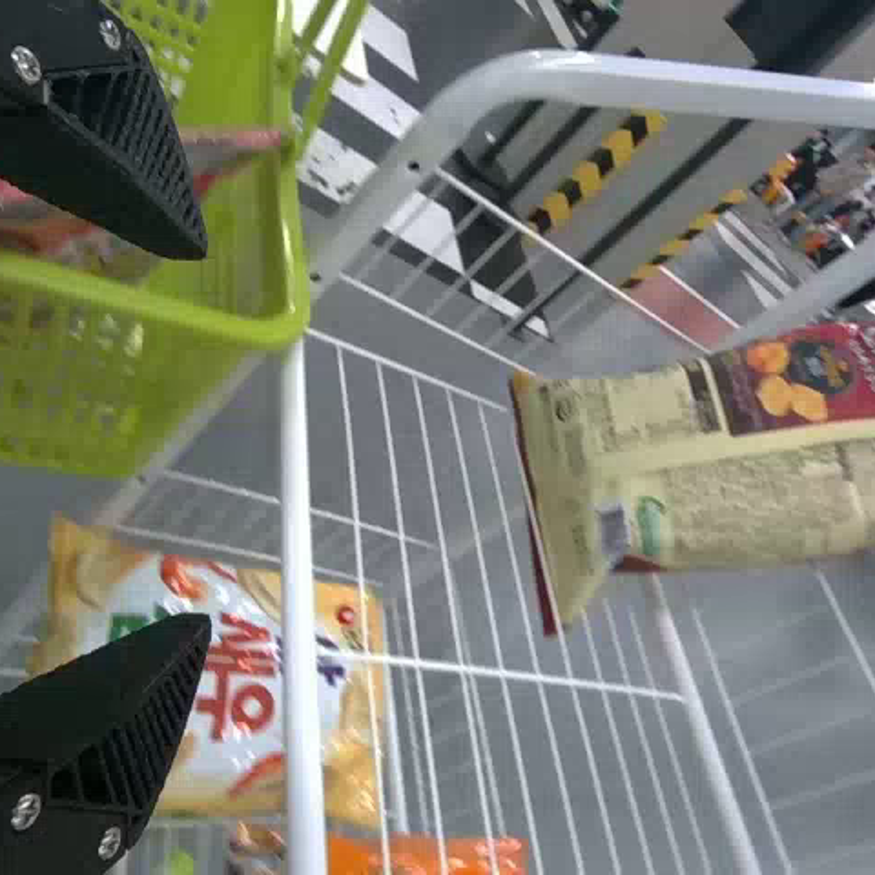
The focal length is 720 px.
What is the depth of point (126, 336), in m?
0.298
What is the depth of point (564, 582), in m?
0.368
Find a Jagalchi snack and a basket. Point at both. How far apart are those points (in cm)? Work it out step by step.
Jagalchi snack: pixel (832, 438), depth ≈ 35.6 cm
Basket: pixel (50, 365), depth ≈ 30.1 cm
Offset across the image ≈ 35.7 cm
Depth offset = 35.6 - 30.1 = 5.5 cm
Straight-line distance = sqrt(offset across the image^2 + depth offset^2) = sqrt(35.7^2 + 5.5^2) = 36.1 cm
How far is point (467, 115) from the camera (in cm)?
29.2
